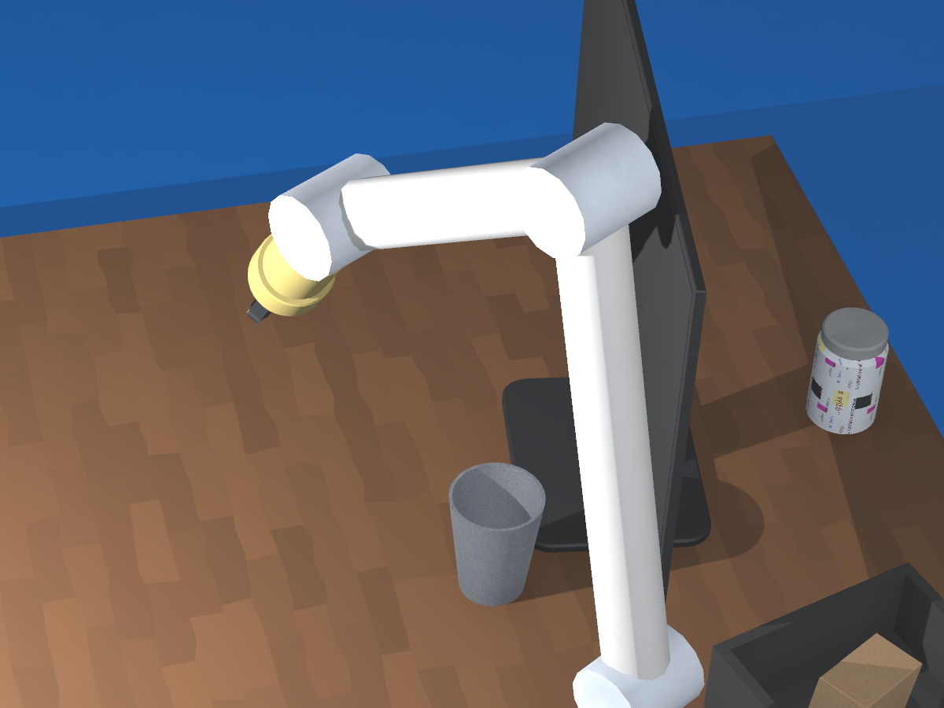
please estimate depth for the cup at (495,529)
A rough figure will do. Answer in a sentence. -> I'd estimate 7 feet.
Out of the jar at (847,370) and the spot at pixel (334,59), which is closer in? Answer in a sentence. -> The jar at (847,370) is closer to the camera.
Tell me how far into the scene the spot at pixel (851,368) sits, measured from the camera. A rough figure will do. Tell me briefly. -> Somewhere near 8 feet.
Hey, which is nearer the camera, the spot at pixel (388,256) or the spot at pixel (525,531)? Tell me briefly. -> Should be the spot at pixel (525,531).
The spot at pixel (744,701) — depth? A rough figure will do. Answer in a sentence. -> That's 7 feet.
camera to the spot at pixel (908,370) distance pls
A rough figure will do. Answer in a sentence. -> That's 13 feet.
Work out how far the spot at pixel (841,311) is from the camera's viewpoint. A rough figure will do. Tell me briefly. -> 8 feet or so.
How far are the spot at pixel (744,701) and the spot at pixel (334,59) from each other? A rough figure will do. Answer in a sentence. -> I get 8 feet.
